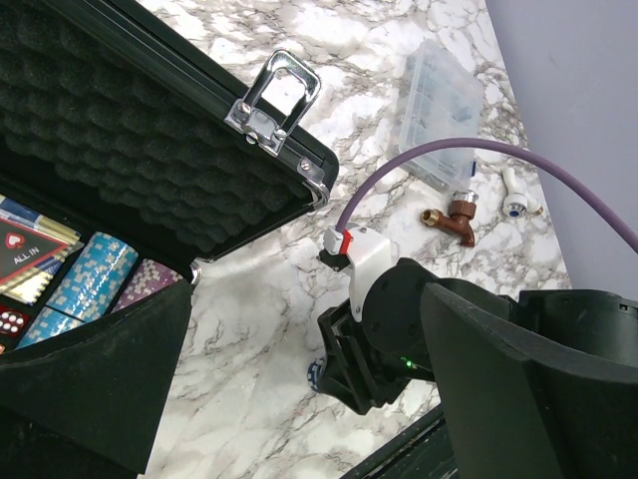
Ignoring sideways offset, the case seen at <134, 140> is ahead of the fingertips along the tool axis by 11.7 cm.
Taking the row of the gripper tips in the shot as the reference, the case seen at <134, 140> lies above it.
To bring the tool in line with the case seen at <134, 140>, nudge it left.
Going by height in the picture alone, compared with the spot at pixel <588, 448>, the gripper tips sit higher.
